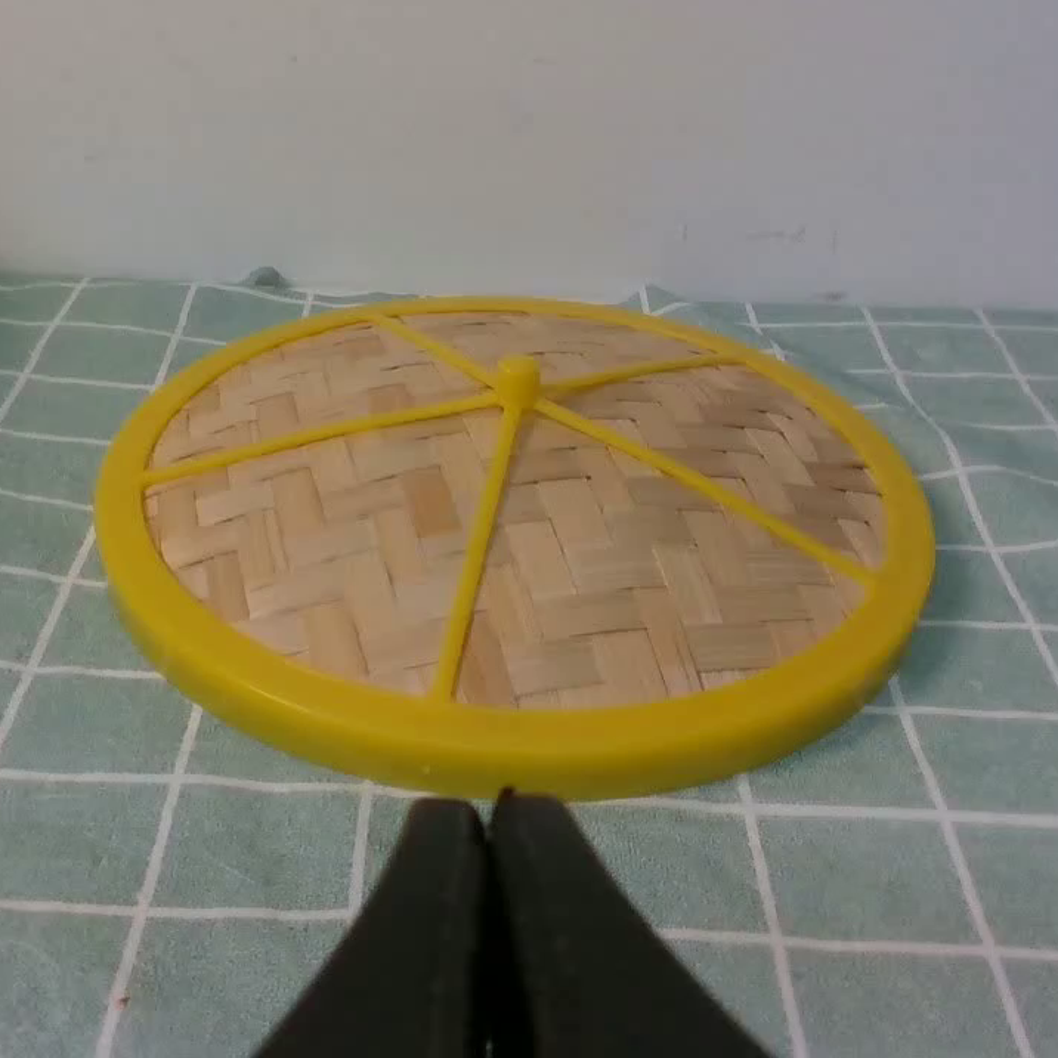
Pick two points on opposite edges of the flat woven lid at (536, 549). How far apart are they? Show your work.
Actual size ≈ 23.6 cm
Endpoints: (101, 549), (934, 549)
Size in the image = 934 − 101 = 833 px
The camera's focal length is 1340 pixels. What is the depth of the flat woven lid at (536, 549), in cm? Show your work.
Depth = focal length × actual size ÷ size in the image = 1340 × 23.6 ÷ 833 = 38.0 cm
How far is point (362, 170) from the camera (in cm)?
54.2
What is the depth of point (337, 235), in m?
0.560
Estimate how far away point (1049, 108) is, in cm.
52.1
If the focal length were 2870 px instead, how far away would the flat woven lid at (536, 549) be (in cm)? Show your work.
Depth = focal length × actual size ÷ size in the image = 2870 × 23.6 ÷ 833 = 81.3 cm
